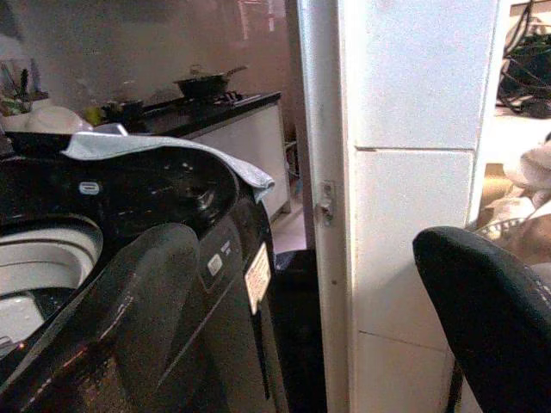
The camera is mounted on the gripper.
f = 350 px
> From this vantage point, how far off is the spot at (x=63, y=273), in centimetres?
I'd say 49.9 centimetres.
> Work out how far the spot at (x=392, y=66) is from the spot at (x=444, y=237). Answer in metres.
roughly 0.300 metres
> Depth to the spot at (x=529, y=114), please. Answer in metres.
About 0.639 metres from the camera.
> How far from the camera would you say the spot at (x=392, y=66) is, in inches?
Close to 13.4 inches.
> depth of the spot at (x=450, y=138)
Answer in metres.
Its depth is about 0.347 metres.
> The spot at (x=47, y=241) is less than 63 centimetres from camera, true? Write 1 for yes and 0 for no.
1
